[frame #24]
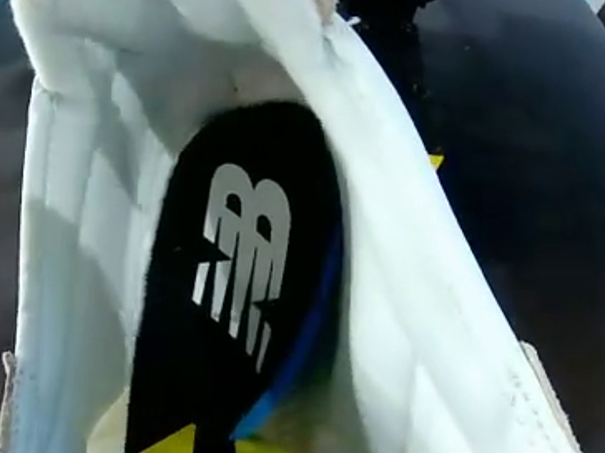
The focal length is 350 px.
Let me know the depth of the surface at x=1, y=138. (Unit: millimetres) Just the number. 154
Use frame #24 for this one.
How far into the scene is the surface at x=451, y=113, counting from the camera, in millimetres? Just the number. 159
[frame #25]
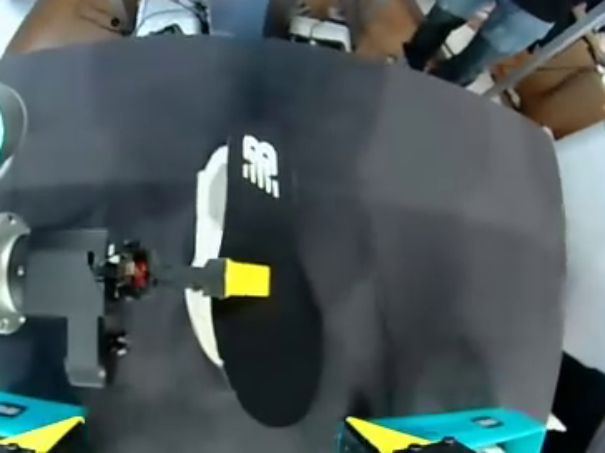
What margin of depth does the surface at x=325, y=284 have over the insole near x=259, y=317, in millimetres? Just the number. 266
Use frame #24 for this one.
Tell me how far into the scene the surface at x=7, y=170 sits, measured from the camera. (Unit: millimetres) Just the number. 147
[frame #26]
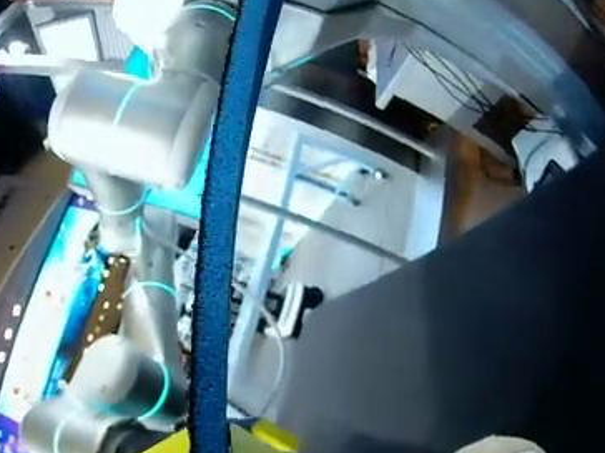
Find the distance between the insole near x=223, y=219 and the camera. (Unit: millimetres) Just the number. 66
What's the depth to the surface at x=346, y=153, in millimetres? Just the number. 2731
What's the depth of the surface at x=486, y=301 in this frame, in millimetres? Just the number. 388
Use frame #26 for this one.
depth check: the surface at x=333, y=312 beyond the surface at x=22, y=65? No.
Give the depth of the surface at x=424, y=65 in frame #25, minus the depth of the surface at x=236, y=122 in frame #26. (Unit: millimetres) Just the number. 1430
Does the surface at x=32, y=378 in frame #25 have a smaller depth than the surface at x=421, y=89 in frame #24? No.
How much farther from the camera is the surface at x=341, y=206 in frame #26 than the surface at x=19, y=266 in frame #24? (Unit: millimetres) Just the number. 3448
